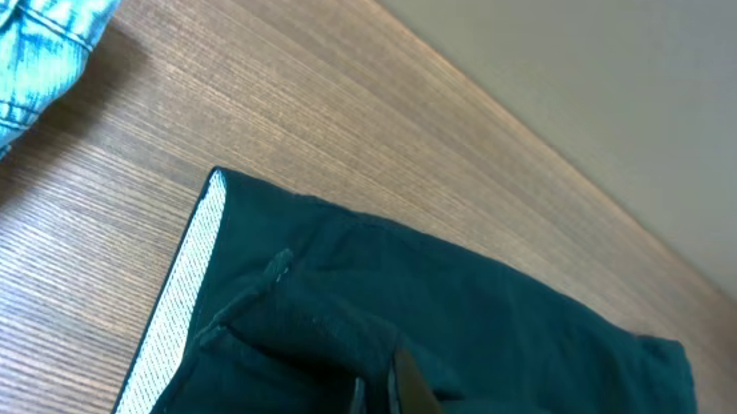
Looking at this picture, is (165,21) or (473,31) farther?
(473,31)

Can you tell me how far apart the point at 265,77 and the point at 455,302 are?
20.4cm

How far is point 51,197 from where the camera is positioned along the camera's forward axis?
205mm

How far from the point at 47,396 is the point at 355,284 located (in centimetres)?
15.7

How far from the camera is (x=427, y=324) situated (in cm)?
28.7

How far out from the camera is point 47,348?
0.606 ft

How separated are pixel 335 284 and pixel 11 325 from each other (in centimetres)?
15.2

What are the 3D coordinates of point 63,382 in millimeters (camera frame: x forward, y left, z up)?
(183, 129, -75)

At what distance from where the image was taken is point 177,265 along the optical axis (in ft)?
0.731

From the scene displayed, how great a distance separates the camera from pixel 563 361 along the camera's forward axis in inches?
13.48

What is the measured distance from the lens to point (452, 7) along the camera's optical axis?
37.3 centimetres

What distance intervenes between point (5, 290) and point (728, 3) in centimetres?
46.8

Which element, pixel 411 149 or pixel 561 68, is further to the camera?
pixel 561 68

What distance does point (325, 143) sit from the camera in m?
0.303

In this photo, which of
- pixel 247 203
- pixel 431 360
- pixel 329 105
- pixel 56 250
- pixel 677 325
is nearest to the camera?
pixel 56 250

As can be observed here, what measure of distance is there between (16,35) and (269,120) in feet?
0.431

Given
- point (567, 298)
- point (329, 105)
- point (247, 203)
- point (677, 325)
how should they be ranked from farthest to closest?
point (677, 325) > point (567, 298) > point (329, 105) > point (247, 203)

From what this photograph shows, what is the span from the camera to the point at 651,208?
1.644ft

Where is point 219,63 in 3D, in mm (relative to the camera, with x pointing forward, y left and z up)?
(279, 95, 91)

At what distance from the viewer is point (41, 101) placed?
0.189m

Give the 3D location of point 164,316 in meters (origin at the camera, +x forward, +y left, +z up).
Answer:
(0.211, 0.099, -0.053)

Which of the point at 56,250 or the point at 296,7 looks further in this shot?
the point at 296,7

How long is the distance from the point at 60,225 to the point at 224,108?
11.1cm
